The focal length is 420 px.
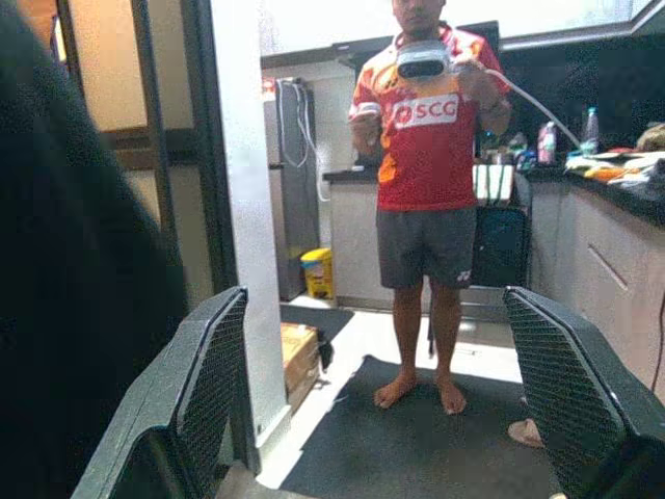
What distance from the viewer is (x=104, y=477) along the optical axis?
0.061 metres

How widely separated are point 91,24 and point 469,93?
0.973 meters

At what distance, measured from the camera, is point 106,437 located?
67 mm

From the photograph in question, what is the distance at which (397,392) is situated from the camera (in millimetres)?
1444

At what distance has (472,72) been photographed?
1168 mm

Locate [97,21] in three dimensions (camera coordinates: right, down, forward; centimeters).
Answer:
(-52.5, -49.1, 93.0)

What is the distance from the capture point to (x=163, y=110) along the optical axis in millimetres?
939

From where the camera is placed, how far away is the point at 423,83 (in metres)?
1.241

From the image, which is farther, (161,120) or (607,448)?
(161,120)

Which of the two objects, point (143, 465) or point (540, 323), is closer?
point (143, 465)

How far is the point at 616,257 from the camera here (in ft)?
3.521

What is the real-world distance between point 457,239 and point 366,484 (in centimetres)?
74.5

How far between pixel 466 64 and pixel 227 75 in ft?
2.134

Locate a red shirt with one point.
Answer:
(427, 115)

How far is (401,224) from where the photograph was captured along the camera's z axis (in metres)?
1.341

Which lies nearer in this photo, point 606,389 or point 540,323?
point 606,389

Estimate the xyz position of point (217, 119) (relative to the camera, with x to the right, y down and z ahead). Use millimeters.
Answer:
(-273, -291, 986)
